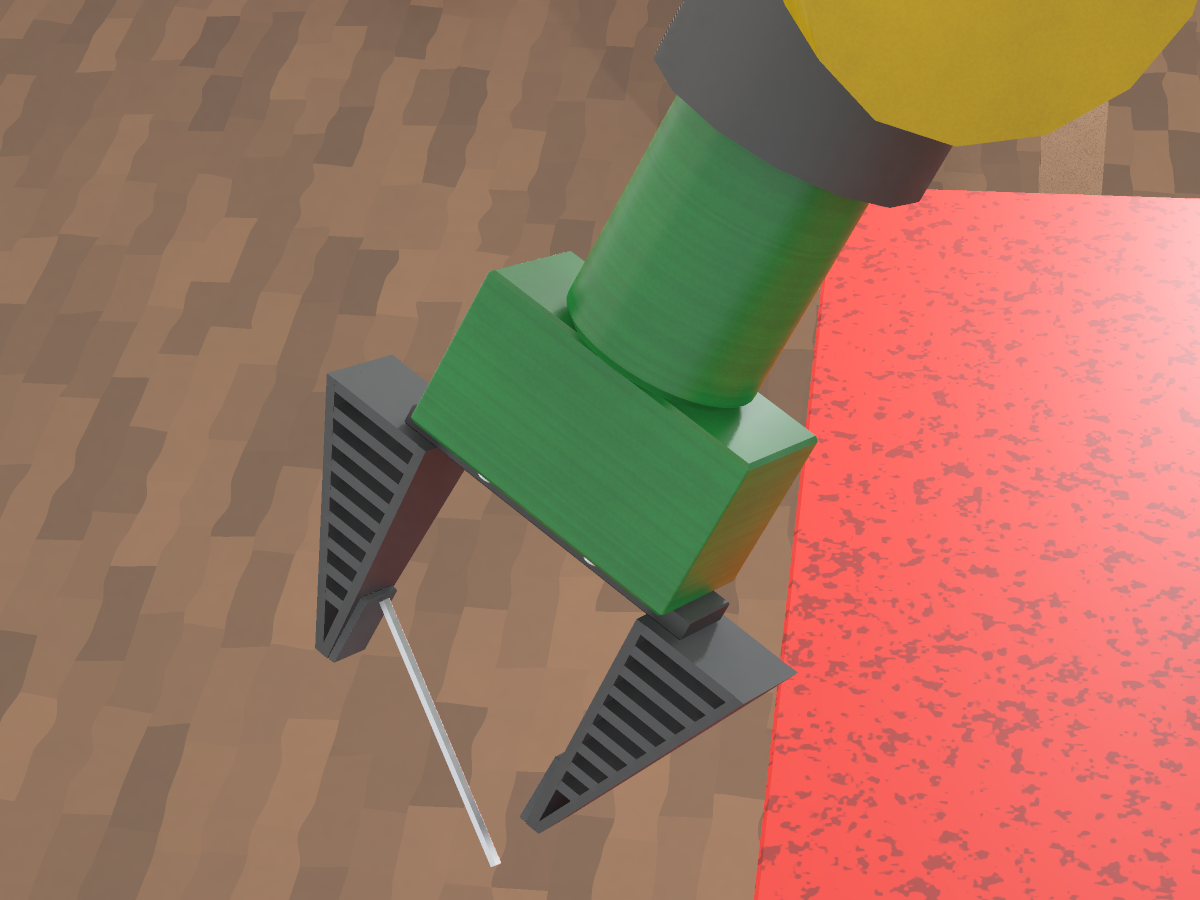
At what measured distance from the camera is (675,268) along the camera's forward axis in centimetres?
70.5

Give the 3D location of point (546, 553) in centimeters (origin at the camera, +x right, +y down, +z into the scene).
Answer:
(-5.0, 9.6, 286.4)

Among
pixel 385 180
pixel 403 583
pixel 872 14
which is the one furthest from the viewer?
pixel 385 180

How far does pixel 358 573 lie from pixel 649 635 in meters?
0.086

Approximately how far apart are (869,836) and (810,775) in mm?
46

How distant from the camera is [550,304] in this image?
2.410ft

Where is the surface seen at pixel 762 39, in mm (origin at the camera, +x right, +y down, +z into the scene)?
(36, -90, 673)

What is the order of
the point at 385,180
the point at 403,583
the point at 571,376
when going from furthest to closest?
the point at 385,180 → the point at 403,583 → the point at 571,376

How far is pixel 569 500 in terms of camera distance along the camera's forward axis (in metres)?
0.736

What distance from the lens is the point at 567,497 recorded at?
2.416 ft

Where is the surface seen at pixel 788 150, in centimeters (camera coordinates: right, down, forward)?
(4.2, -6.6, 67.8)

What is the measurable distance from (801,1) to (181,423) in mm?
2458

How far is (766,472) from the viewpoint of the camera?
72.5 cm

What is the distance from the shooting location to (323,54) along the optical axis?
12.166 feet

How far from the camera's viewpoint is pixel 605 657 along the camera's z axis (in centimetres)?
273.4

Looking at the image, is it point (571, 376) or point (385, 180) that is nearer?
point (571, 376)

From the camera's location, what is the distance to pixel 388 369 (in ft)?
2.581

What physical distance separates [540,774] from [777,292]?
1.925m

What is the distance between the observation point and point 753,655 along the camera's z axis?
2.465ft

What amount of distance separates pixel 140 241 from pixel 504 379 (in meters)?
2.667

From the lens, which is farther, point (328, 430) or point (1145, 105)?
point (1145, 105)

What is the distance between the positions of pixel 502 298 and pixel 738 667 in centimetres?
10.5

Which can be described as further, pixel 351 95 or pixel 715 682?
pixel 351 95
